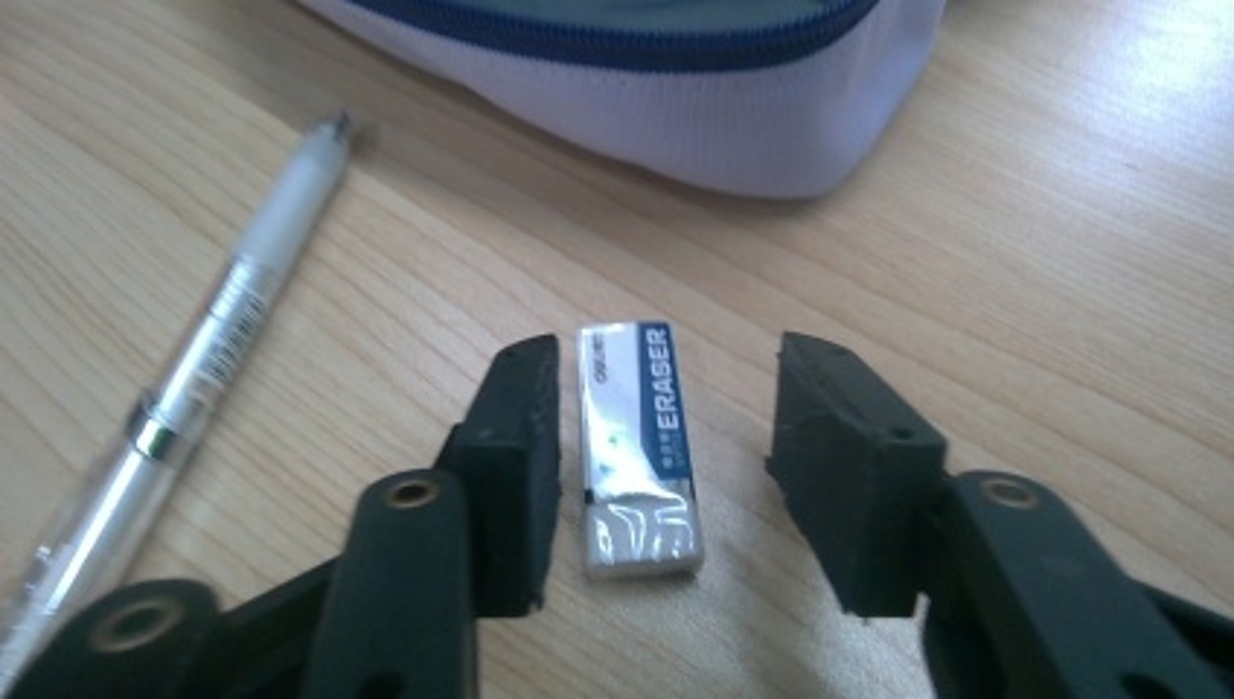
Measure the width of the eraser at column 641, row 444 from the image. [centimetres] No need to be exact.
2 cm
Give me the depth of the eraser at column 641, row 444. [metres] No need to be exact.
0.10 m
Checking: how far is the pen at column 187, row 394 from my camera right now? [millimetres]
113 mm
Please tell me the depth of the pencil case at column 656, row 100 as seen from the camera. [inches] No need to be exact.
5 in
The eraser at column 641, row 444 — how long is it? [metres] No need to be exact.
0.04 m
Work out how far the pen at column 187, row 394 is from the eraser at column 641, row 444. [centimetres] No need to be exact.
8 cm
